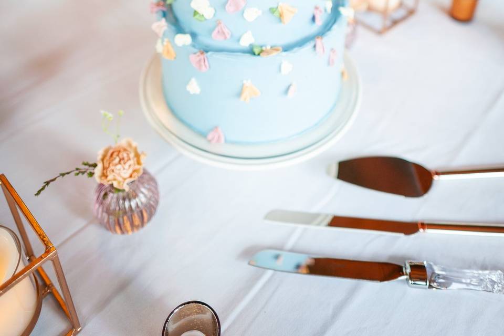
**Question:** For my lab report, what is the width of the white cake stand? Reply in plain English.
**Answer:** The estimated width of the white cake stand is 26.5 centimeters.

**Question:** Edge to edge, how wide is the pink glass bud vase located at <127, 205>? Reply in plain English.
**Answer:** Side to side, the width of the pink glass bud vase located at <127, 205> is about 8.1 centimeters.

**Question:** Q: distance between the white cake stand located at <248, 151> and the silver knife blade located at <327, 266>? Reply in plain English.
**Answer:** A string stretched from the white cake stand located at <248, 151> to the silver knife blade located at <327, 266> would measure 19.5 centimeters.

